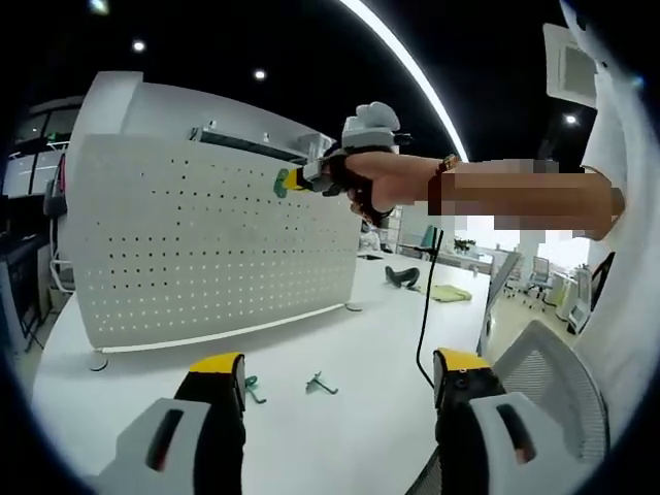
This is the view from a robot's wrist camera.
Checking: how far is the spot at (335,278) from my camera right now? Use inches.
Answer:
24.5 in
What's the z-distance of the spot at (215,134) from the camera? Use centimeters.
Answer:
174.1 cm
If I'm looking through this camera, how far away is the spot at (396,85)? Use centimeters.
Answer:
223.8 cm
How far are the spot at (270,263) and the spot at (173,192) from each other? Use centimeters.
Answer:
24.9 cm
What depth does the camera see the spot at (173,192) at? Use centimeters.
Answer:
27.5 cm
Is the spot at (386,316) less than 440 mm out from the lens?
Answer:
no
